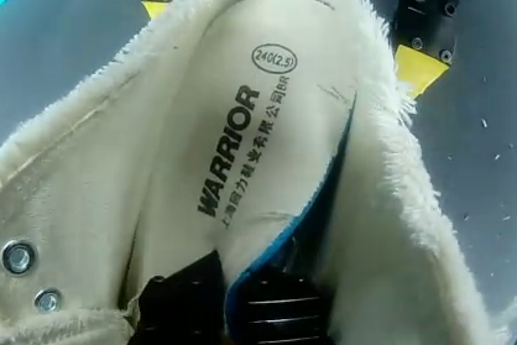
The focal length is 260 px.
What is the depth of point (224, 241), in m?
0.089
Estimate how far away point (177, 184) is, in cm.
9.4
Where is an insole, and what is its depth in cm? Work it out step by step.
Position in the image: (257, 116)
Edges: (164, 124), (320, 184)
Size in the image = sqrt((320 - 164)**2 + (184 - 124)**2) = 167 px
Physical size ~ 5.8 cm
Depth = focal length * physical size / size in the image = 260 * 5.8 / 167 = 9.0 cm
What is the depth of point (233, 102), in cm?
8.6
